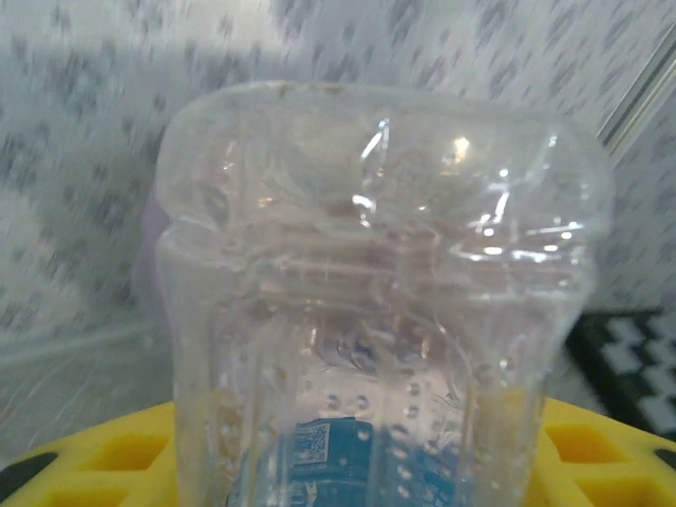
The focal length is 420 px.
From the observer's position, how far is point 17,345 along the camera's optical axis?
0.465 meters

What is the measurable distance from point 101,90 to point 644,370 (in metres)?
0.713

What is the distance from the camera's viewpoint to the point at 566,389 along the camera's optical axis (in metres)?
0.564

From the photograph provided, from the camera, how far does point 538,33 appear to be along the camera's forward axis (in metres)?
0.492

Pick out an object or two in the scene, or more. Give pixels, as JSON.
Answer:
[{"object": "clear bottle", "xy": [379, 295]}]

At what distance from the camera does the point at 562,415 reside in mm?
72

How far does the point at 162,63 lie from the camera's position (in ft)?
1.109

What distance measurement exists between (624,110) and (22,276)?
0.871 metres

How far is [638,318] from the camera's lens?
63.2cm

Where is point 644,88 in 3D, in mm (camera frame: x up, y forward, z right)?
(262, 647, 477)

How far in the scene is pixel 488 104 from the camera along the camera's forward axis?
1.780ft

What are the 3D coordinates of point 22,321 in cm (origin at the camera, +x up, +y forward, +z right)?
(-7.5, 45.4, -35.5)

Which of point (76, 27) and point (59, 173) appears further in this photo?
point (59, 173)

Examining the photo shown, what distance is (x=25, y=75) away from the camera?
303 millimetres

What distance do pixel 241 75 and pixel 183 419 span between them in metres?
0.361

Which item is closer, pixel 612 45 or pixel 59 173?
pixel 59 173

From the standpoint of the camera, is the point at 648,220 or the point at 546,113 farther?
the point at 648,220

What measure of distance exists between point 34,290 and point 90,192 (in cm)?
13.9
